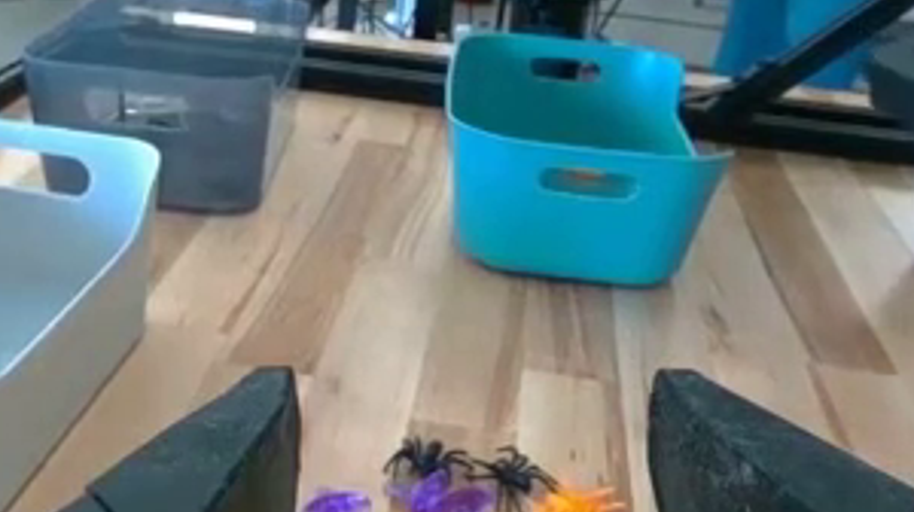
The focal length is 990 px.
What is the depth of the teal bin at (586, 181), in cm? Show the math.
Physical size ≈ 12.7 cm
Edges: (456, 147), (720, 176)
Size in the image = √((720 − 456)² + (176 − 147)²) = 266 px
Distance from the camera = focal length × physical size / size in the image = 990 × 12.7 / 266 = 47.3 cm
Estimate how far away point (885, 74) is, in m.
0.513
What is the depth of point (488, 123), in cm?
66.5
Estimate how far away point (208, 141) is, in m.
0.527
